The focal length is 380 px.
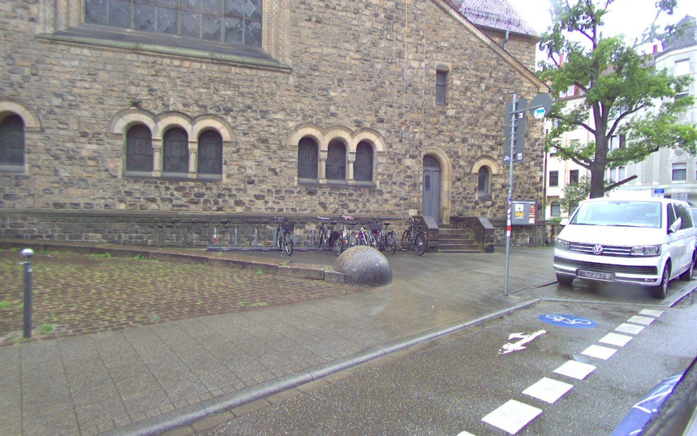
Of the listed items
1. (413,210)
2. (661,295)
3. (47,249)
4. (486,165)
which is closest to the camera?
(661,295)

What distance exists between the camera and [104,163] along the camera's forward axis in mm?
11085

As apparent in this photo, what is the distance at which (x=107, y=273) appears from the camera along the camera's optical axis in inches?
277

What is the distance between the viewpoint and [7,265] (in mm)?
7121

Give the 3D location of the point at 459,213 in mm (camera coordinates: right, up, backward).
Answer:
(4576, 183, -15840)

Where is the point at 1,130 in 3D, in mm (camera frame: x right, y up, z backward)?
(-9938, 2400, -10688)

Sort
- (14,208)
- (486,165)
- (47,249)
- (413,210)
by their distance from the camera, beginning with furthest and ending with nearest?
(486,165), (413,210), (14,208), (47,249)

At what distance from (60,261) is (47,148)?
181 inches

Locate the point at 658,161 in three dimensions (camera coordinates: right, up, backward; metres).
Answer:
(33.36, 5.84, -41.83)

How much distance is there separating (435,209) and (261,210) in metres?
7.29

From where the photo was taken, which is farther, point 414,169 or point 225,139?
point 414,169

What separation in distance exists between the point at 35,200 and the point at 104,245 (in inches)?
139

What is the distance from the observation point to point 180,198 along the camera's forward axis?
38.3ft

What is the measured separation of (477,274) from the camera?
8975 mm

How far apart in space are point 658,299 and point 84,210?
14.0 metres

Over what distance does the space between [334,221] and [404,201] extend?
3.74 metres

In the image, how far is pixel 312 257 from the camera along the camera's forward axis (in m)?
10.8

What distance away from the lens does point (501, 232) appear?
646 inches

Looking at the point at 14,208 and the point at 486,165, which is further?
the point at 486,165

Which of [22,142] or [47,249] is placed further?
[22,142]

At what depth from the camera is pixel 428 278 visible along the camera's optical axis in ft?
27.4

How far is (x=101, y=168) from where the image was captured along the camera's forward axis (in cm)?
1101

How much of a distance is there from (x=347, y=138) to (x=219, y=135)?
4.29 meters
